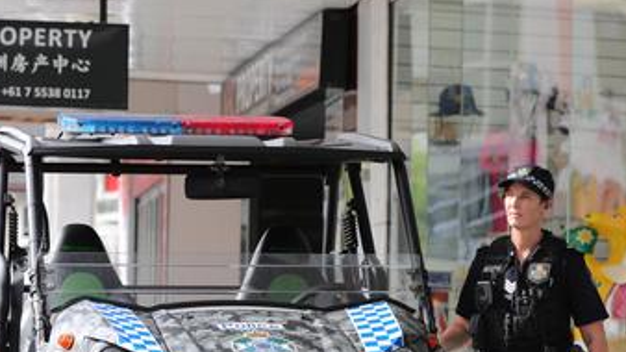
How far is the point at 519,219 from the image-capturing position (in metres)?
8.15

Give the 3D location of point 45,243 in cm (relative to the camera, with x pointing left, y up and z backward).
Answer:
(106, -27, -785)

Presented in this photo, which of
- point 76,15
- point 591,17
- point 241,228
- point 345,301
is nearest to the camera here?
point 345,301

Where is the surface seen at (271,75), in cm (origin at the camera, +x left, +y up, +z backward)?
(33, 80, -1576)

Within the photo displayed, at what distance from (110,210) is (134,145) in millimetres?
19652

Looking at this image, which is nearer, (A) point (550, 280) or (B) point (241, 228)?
(A) point (550, 280)

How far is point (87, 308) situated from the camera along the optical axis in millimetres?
7233

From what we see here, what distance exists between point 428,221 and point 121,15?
11.5ft

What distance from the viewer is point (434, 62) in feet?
40.5

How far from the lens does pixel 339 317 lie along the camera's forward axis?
7.39 m

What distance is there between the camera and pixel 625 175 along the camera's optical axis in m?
12.1

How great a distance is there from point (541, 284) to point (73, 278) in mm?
1909

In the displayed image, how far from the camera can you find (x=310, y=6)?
1373 cm

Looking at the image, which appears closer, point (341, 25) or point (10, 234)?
point (10, 234)

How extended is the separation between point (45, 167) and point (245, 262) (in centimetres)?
92

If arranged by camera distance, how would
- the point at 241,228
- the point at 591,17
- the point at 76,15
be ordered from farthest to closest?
1. the point at 241,228
2. the point at 76,15
3. the point at 591,17

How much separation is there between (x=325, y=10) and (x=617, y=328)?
3.24 meters

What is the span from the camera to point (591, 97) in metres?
12.1

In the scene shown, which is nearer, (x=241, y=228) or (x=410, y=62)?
(x=410, y=62)

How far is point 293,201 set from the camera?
9.49 metres

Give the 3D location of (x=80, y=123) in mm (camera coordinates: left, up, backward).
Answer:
(939, 213, -8006)

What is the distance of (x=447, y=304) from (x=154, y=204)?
10025mm

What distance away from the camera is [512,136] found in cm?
1207
